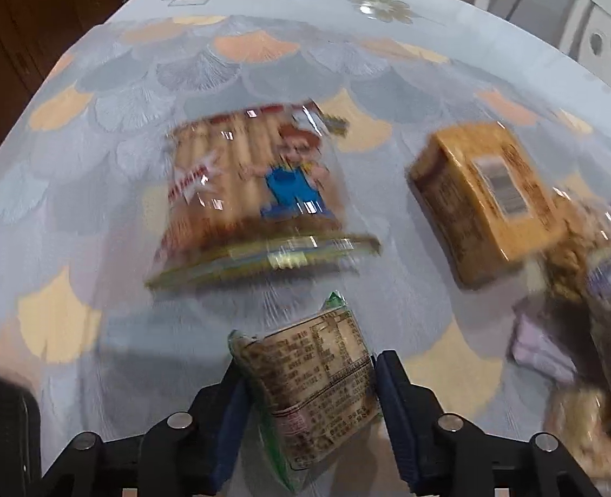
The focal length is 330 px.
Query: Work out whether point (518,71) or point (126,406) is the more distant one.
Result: point (518,71)
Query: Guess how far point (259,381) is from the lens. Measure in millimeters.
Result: ~96 millimetres
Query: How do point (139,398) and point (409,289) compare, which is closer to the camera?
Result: point (139,398)
